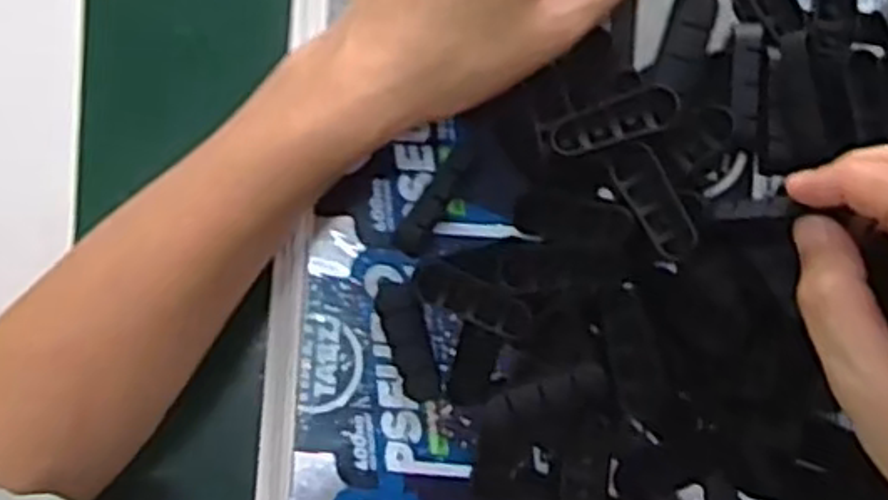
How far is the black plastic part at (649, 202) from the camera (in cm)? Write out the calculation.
Edges: (622, 148), (683, 258)
True size ≈ 4.6 cm
Size in the image = √((683 - 622)² + (258 - 148)²) = 126 px
Focal length ≈ 980 px
Distance = focal length · true size / size in the image = 980 · 4.6 / 126 = 35.8 cm
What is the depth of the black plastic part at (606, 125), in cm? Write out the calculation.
Edges: (550, 146), (679, 99)
True size ≈ 5.1 cm
Size in the image = √((679 - 550)² + (146 - 99)²) = 137 px
Distance = focal length · true size / size in the image = 980 · 5.1 / 137 = 36.5 cm
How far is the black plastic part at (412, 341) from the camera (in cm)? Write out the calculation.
Edges: (391, 281), (427, 402)
True size ≈ 5.1 cm
Size in the image = √((427 - 391)² + (402 - 281)²) = 126 px
Distance = focal length · true size / size in the image = 980 · 5.1 / 126 = 39.7 cm
